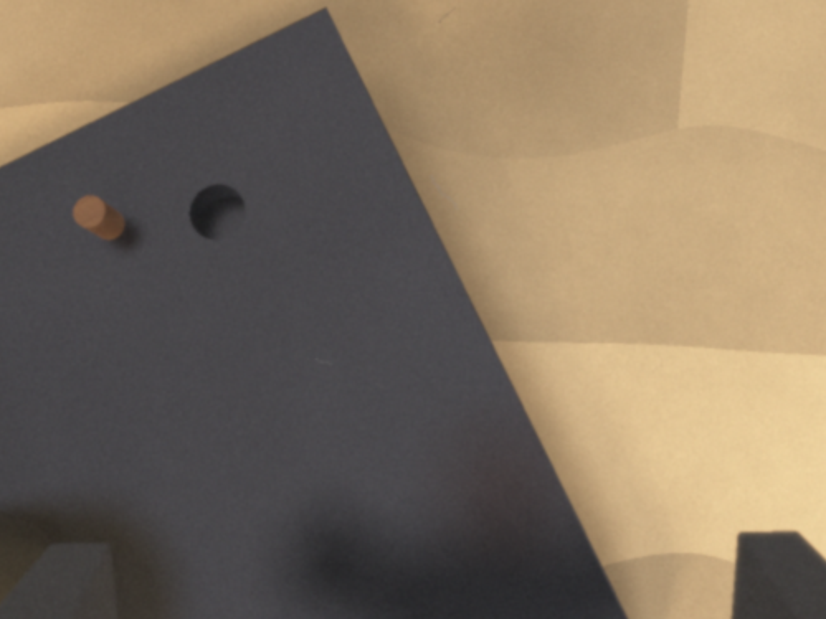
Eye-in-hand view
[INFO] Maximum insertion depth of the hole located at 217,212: 0.01 m
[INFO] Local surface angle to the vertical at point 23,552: 0 degrees
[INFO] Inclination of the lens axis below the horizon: 80 degrees
